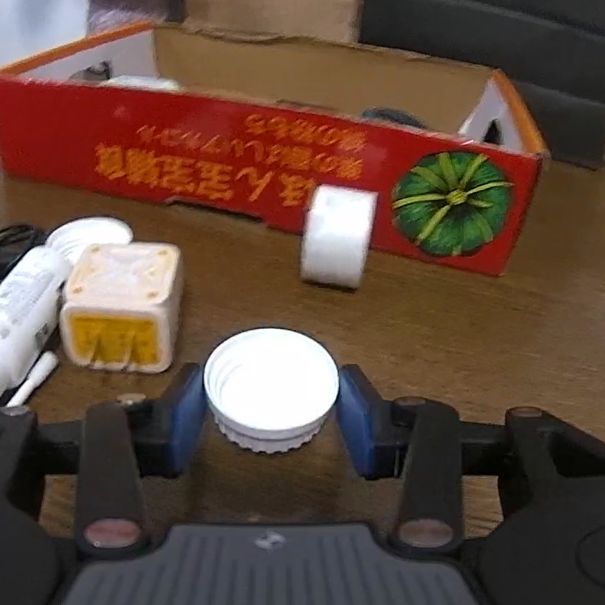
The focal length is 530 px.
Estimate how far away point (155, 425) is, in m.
0.10
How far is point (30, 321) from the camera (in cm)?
18.1
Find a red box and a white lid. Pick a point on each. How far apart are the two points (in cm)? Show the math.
Red box: pixel (199, 164), depth: about 28.5 cm
White lid: pixel (269, 390), depth: about 12.8 cm
Difference across the image: about 9.0 cm
Depth difference = 28.5 - 12.8 = 15.7 cm
Distance = sqrt(difference across the image^2 + depth difference^2) = sqrt(9.0^2 + 15.7^2) = 18.1 cm
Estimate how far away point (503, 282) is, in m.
0.27
